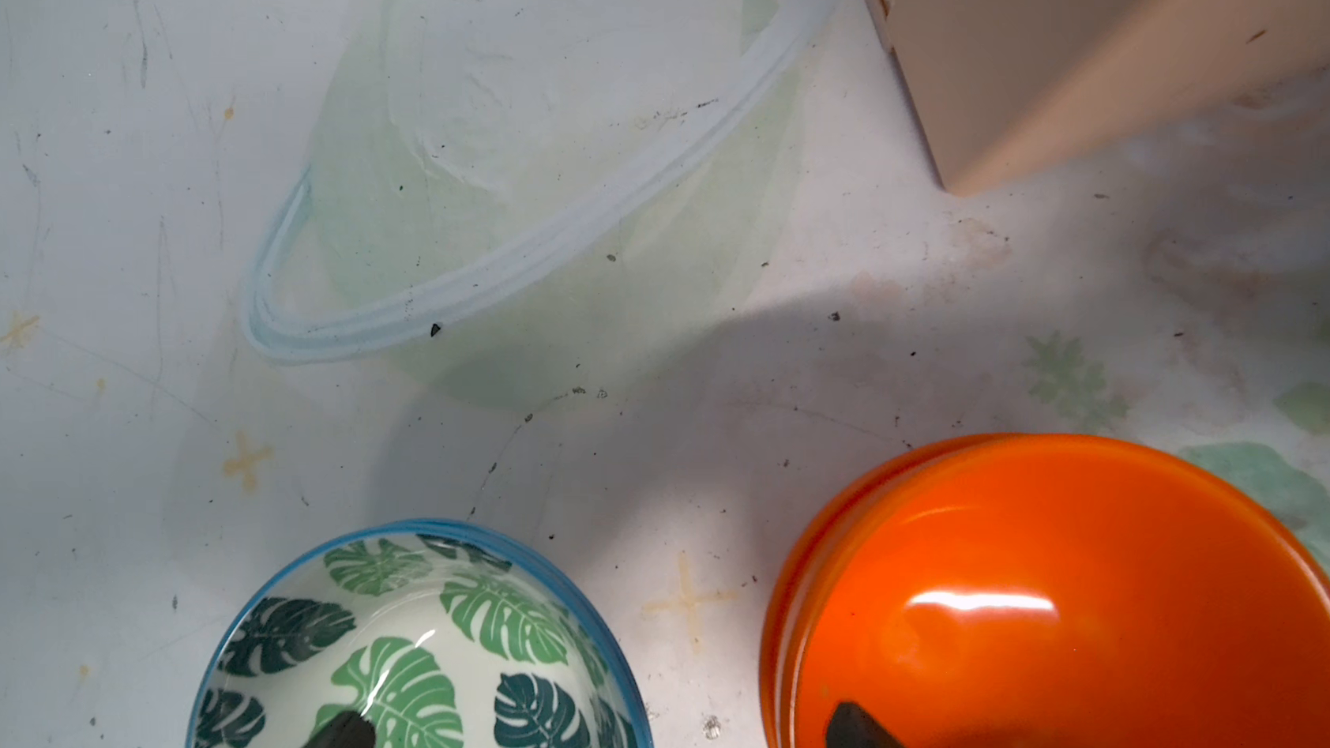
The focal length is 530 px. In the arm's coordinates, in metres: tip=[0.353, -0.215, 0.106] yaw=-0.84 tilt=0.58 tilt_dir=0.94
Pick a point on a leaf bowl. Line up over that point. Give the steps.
Leaf bowl: at (421, 625)
Where the gripper would land: (618, 647)
Error right in the picture ≈ -0.069 m
Error up in the picture ≈ -0.008 m (measured in the arm's xy plane; from this camera angle, the point appears above the landing spot)
Picture right, in the arm's axes = (cos(yaw), sin(yaw)) = (cos(-0.84), sin(-0.84)) = (0.667, -0.745)
Picture up, in the arm's axes = (-sin(yaw), cos(yaw)) = (0.745, 0.667)
Move = error right * picture right + error up * picture up = -0.069 * (0.667, -0.745) + (-0.008) * (0.745, 0.667) = (-0.052, 0.046) m
Goal = tip + move = (0.353, -0.215) + (-0.052, 0.046) = (0.301, -0.169) m
Length of the move = sqrt((-0.052)^2 + 0.046^2) = 0.069 m
Lined up before the move (within 0.02 m)? 0.069 >= 0.02, so no
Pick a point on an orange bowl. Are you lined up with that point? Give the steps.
Orange bowl: at (1074, 618)
Where the gripper would land: (618, 647)
Error right in the picture ≈ 0.117 m
Error up in the picture ≈ 0.001 m
Picture right, in the arm's axes = (cos(yaw), sin(yaw)) = (cos(-0.84), sin(-0.84)) = (0.667, -0.745)
Picture up, in the arm's axes = (-sin(yaw), cos(yaw)) = (0.745, 0.667)
Move = error right * picture right + error up * picture up = 0.117 * (0.667, -0.745) + 0.001 * (0.745, 0.667) = (0.079, -0.086) m
Goal = tip + move = (0.353, -0.215) + (0.079, -0.086) = (0.432, -0.301) m
Length of the move = sqrt(0.079^2 + (-0.086)^2) = 0.117 m
Lined up (within 0.02 m)? 0.117 >= 0.02, so no
